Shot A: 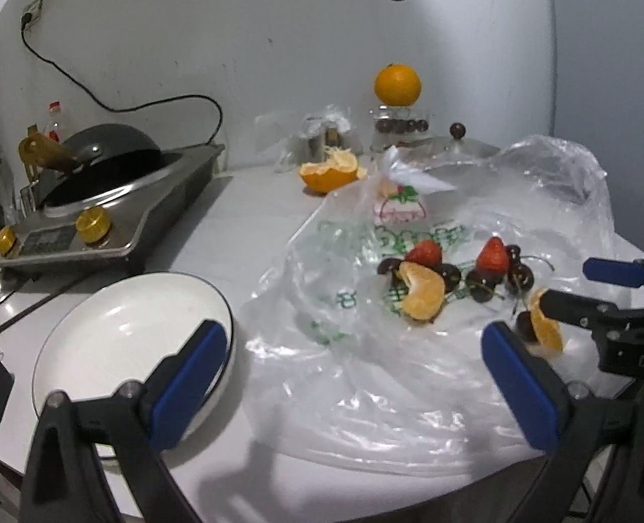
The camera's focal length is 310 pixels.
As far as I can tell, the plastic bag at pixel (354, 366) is 20 centimetres from the camera.
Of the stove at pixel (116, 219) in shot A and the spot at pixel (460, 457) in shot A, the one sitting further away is the stove at pixel (116, 219) in shot A.
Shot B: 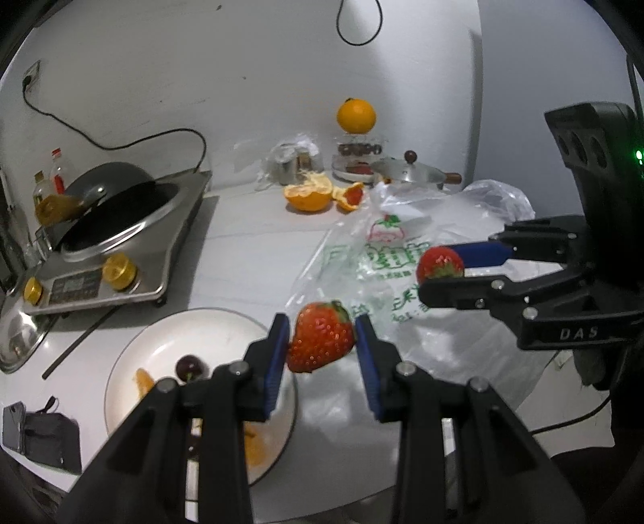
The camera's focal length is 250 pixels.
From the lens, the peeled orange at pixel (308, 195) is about 43 centimetres away.
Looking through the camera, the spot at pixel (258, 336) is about 21 centimetres away.
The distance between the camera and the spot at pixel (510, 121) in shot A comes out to 70 centimetres.
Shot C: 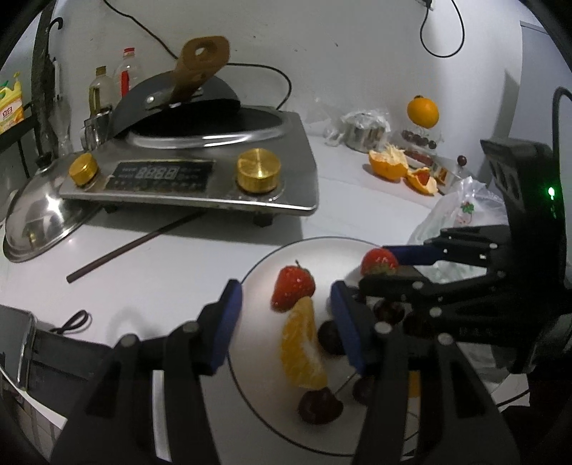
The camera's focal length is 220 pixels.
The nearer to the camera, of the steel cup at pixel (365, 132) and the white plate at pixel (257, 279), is the white plate.
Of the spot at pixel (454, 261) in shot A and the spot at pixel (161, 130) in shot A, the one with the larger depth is the spot at pixel (161, 130) in shot A.
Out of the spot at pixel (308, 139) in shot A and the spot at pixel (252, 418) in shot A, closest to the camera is the spot at pixel (252, 418) in shot A.
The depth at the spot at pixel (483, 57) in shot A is 60 centimetres.
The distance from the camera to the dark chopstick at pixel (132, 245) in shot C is 20 centimetres.
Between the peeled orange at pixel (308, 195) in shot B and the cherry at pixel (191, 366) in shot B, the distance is 34 centimetres.
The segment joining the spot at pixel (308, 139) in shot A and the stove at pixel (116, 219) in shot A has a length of 40 centimetres.
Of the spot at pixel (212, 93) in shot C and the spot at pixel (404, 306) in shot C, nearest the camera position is the spot at pixel (404, 306) in shot C.
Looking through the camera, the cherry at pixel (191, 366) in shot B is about 18 centimetres away.
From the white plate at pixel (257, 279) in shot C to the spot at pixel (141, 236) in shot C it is 16 centimetres.
